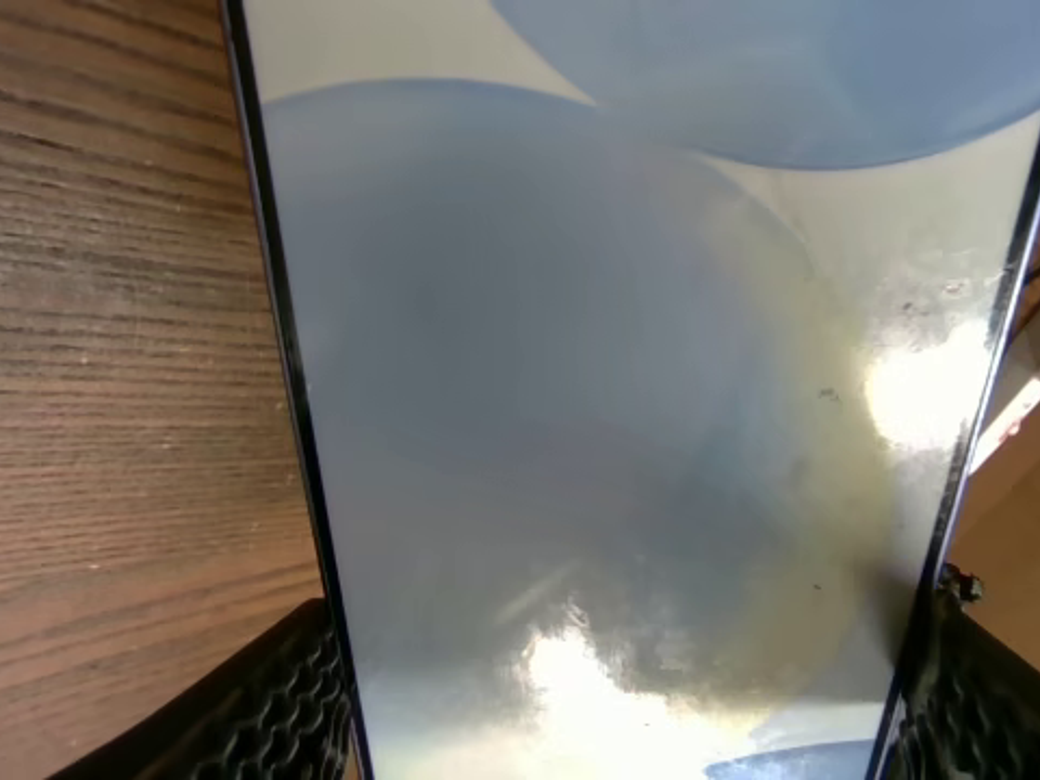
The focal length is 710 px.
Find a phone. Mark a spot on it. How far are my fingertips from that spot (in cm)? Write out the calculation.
Where the fingertips would meet: at (590, 640), depth: about 9.5 cm
Phone: at (640, 371), depth: about 7.5 cm
Ahead = object depth - fingertip depth = 7.5 - 9.5 = -2.0 cm
Right of the fingertips: about 0.6 cm
Down from the fingertips: about -3.6 cm
Distance = sqrt(ahead^2 + right^2 + down^2) = sqrt((-2.0)^2 + 0.6^2 + (-3.6)^2) = 4.2 cm
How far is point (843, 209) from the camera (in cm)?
6.8
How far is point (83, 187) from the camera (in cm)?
11.6
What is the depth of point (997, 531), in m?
0.82
